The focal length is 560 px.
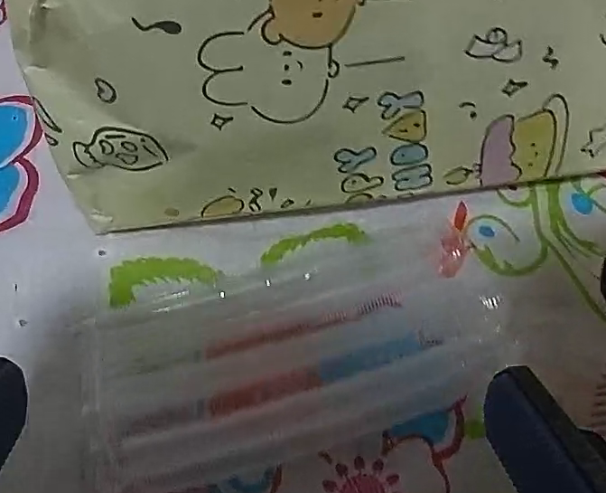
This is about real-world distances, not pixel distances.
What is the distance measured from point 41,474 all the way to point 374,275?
0.334 ft

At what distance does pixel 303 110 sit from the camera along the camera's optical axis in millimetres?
123

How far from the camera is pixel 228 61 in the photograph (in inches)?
4.18

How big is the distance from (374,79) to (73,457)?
11.3 cm

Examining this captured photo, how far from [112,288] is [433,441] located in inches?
3.69

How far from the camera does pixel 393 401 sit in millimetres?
133

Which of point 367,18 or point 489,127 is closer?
point 367,18

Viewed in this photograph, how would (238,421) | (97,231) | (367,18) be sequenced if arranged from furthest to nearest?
(97,231), (238,421), (367,18)

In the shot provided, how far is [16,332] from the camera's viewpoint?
0.136m

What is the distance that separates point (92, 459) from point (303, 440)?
50mm

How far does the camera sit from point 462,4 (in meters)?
0.109

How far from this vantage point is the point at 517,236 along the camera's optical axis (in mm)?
165

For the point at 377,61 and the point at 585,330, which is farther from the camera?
the point at 585,330

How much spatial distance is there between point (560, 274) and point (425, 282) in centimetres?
4.4

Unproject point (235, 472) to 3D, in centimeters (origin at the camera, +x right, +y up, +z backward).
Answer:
(-1.5, -5.2, -12.0)

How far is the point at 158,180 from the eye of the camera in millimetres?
134

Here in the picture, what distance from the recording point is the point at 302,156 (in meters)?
0.137

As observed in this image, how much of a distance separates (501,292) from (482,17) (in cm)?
7.7

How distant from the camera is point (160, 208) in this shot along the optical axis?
145mm

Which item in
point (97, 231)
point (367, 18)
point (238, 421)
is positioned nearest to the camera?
point (367, 18)

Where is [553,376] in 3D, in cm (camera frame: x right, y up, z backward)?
(6.8, -3.6, -13.7)

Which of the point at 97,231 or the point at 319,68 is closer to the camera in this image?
the point at 319,68

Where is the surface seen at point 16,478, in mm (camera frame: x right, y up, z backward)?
(-67, -58, -113)
